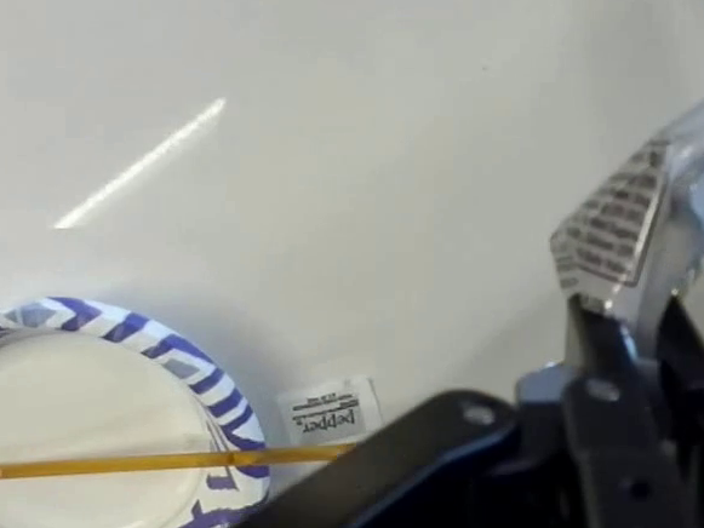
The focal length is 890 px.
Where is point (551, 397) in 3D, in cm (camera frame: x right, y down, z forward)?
(3.1, 2.1, 13.4)

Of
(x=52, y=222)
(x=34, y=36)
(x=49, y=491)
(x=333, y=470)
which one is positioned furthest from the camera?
(x=49, y=491)

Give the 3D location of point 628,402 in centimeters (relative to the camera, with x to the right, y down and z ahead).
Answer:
(3.9, 2.0, 12.2)

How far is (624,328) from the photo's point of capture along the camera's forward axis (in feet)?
0.475

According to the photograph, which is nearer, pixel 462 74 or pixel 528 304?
pixel 462 74

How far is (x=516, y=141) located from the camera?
32.4 cm

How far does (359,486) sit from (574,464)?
2.5 centimetres

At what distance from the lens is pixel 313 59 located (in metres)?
0.310

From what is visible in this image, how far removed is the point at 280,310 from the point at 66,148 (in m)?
0.095

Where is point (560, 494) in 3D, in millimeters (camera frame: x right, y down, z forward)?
(28, 31, 119)

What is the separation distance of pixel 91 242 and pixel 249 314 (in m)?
0.061

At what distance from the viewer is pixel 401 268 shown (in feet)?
1.121

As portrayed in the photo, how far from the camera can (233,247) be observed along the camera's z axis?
335 millimetres

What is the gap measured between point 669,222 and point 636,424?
0.039 meters

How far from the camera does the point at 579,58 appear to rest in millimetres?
313

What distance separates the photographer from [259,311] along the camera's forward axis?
345 millimetres

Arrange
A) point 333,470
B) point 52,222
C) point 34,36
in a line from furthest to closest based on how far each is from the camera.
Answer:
point 52,222 → point 34,36 → point 333,470

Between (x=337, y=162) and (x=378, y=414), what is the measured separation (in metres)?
0.108

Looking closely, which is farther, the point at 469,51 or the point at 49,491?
the point at 49,491

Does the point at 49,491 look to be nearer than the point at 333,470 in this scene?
No

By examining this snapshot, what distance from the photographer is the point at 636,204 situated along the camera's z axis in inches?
5.58

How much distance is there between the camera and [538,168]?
32.9cm

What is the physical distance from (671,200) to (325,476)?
0.234 ft
